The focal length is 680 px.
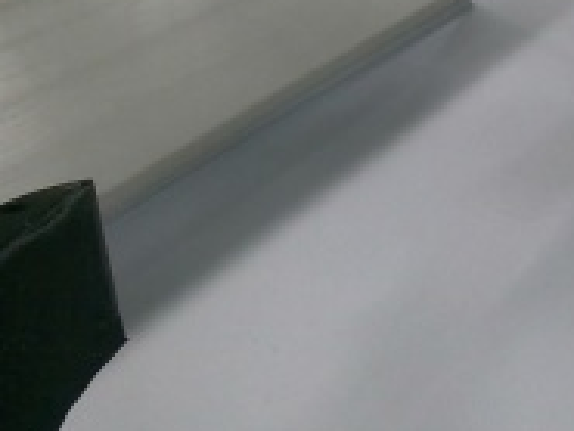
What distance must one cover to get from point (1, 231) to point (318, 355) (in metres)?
0.144

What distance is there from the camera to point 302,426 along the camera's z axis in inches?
7.70

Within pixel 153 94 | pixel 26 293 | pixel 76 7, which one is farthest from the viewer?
pixel 76 7

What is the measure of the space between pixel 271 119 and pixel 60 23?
4.21 inches

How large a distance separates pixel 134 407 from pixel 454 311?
0.105m

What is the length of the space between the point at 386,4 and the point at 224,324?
0.631 ft

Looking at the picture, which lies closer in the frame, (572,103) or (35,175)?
(35,175)

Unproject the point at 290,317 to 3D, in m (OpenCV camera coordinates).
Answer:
(0.002, 0.034, 0.222)

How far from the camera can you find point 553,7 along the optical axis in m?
0.366

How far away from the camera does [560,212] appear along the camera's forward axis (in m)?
0.255

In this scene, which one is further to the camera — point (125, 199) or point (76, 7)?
point (76, 7)

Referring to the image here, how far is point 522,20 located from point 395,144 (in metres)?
0.133

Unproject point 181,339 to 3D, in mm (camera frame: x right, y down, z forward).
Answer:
(-32, 39, 217)

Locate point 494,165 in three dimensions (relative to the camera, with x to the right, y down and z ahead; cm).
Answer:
(8.8, -2.1, 27.4)

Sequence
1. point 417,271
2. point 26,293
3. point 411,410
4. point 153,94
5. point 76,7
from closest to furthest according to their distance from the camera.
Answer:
point 26,293, point 411,410, point 417,271, point 153,94, point 76,7

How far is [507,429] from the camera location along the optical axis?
19.3 centimetres

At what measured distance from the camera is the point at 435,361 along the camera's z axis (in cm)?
21.0

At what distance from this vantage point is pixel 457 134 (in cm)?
28.8

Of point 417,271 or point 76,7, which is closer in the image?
point 417,271

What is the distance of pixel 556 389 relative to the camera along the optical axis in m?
0.201

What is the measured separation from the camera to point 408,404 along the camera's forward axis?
19.9cm

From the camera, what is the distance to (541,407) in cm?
19.7
